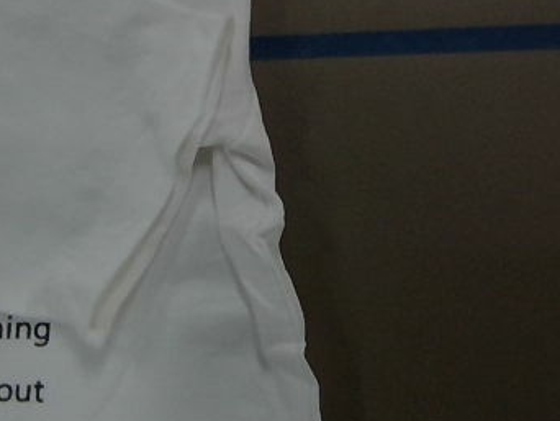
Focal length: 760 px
In this image, is the spot at pixel x=87, y=305 over 50 cm away from the camera?

no

i need the depth for the cuff at pixel x=156, y=212
Report lengths in centimeters.

28.0 cm.

Please tell me the depth of the spot at pixel x=280, y=348 as seen from the camera. Report lengths in centimeters.

It's about 27.1 cm away.

Along the viewing direction, how far away is the spot at pixel x=405, y=277, in centimeters?

It's about 27.9 cm away.

Next, the distance between the spot at pixel x=405, y=277 and the cuff at pixel x=156, y=212. Report lengths in centimeters.

Roughly 9.4 cm.

I'd like the distance from the camera to the spot at pixel x=133, y=285. Report lengths in centimeters.

The camera is 28.0 cm from the spot at pixel x=133, y=285.

Range to the spot at pixel x=365, y=331, in centimeters?

Approximately 27.7 cm.

